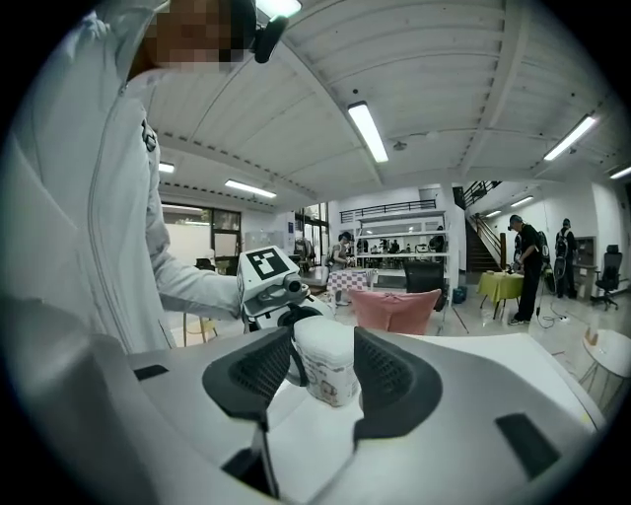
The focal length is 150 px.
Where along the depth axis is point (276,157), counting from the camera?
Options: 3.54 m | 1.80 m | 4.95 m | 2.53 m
2.53 m
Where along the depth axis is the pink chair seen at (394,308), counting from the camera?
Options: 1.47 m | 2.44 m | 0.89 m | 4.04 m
0.89 m
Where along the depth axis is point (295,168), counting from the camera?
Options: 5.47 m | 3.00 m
3.00 m
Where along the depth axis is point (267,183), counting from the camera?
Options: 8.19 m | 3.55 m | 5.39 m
3.55 m
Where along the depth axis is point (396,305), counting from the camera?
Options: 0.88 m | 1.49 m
0.88 m
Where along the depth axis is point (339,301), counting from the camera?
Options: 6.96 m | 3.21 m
3.21 m
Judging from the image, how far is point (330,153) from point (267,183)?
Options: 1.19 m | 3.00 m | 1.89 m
1.89 m
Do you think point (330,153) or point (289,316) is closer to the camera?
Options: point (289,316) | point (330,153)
point (289,316)
